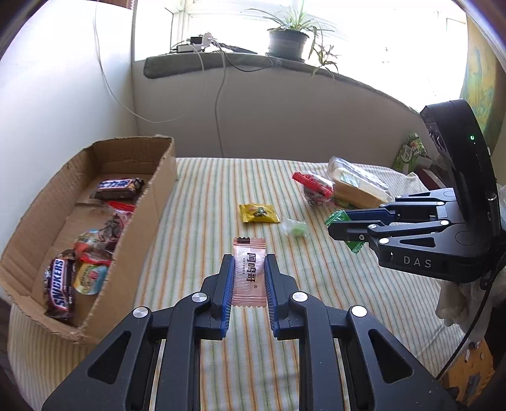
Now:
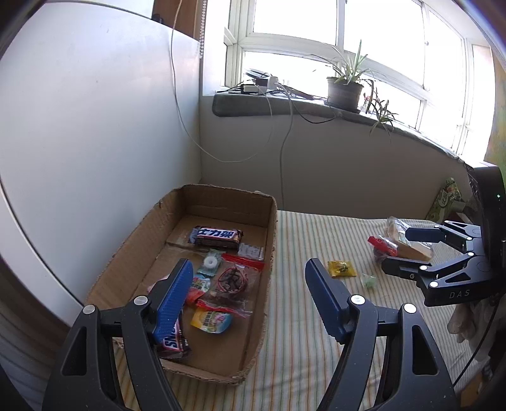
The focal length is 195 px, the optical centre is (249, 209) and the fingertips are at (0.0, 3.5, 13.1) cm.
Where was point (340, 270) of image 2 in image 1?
[254, 214]
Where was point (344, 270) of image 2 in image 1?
[261, 214]
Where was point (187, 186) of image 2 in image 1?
[96, 143]
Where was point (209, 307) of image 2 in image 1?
[92, 261]
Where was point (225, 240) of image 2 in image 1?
[121, 190]
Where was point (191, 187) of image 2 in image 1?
[99, 143]
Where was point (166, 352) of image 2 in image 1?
[57, 311]
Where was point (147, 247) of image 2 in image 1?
[54, 209]
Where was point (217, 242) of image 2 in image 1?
[113, 193]
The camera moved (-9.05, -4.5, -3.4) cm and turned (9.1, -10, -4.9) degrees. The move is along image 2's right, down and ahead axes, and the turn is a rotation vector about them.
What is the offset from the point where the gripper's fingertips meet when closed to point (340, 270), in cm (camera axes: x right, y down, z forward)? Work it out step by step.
Match in image 1: (254, 214)
Lens distortion: too large to triangulate
Estimated depth ≈ 25.5 cm
Right of the camera ≈ 13.4 cm
Down from the camera ≈ 8.8 cm
Offset = (right, down, depth) − fingertips = (13.4, 8.8, 25.5) − (0.0, 3.5, 13.1) = (13.4, 5.3, 12.4) cm
Would closing now pinch that exact spot? no
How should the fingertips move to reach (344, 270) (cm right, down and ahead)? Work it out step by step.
Match in image 1: (261, 214)
Lens distortion: too large to triangulate
Estimated depth ≈ 25.5 cm
Right of the camera ≈ 14.1 cm
Down from the camera ≈ 8.9 cm
Offset = (right, down, depth) − fingertips = (14.1, 8.9, 25.5) − (0.0, 3.5, 13.1) = (14.1, 5.4, 12.4) cm
Would closing now pinch that exact spot? no
